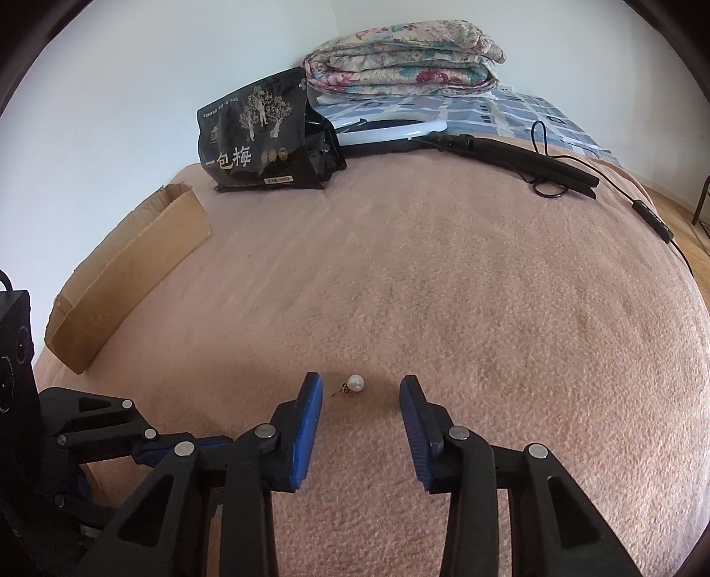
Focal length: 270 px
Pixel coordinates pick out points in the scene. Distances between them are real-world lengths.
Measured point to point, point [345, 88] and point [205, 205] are 82.5 cm apart.
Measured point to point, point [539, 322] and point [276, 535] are 18.2 cm apart.
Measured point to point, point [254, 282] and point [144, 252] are 14.4 cm apart.
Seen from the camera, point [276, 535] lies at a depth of 9.2 cm.
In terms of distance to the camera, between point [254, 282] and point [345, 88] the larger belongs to point [345, 88].
